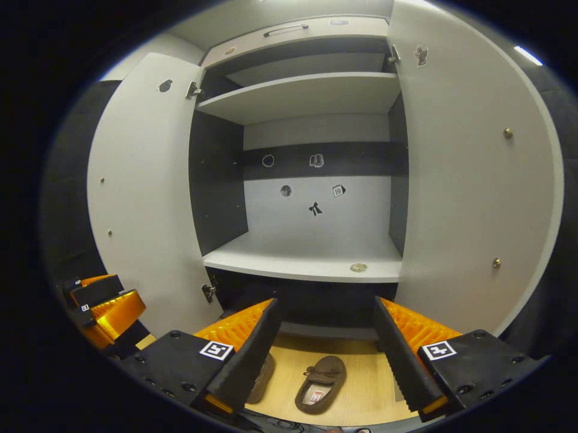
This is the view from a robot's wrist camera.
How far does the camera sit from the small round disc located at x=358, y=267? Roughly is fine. Around 358 millimeters.
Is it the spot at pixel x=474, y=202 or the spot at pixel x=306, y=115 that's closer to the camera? The spot at pixel x=474, y=202.
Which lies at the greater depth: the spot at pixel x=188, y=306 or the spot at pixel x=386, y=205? The spot at pixel x=386, y=205.
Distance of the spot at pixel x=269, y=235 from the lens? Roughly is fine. Around 633 millimeters.
